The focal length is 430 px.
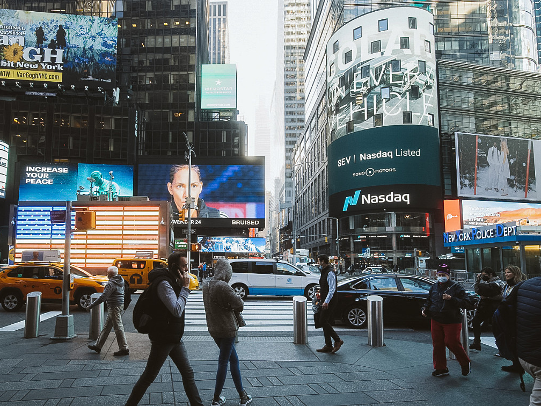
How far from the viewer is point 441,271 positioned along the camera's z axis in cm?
725

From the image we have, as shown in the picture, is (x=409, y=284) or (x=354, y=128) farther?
(x=354, y=128)

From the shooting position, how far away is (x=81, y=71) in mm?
57519

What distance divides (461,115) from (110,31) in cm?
5706

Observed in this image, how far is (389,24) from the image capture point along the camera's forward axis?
2767 inches

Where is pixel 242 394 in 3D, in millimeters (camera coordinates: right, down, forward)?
(-343, 2360, 5261)

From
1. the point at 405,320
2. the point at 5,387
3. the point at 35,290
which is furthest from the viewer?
the point at 35,290

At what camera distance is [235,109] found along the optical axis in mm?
76888

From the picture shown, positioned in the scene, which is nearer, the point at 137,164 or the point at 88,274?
the point at 88,274

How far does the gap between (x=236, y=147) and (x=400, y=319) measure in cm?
6722

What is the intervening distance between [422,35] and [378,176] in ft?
78.3

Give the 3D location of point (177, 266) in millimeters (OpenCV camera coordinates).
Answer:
(-1066, 726, 4857)

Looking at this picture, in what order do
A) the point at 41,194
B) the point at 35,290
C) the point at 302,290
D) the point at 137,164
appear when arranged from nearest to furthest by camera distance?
the point at 35,290
the point at 302,290
the point at 41,194
the point at 137,164

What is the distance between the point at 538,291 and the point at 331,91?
77.6m

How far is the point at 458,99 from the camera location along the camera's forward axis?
74.1 metres

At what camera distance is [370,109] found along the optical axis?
69911 millimetres

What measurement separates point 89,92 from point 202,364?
62.9 m

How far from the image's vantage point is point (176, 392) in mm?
5702

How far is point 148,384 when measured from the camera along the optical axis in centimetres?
457

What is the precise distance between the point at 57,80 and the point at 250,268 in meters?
50.9

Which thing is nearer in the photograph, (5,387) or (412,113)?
(5,387)

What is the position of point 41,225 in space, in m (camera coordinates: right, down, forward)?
(-12.32, 1.23, 22.64)

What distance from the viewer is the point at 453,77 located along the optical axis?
7444cm
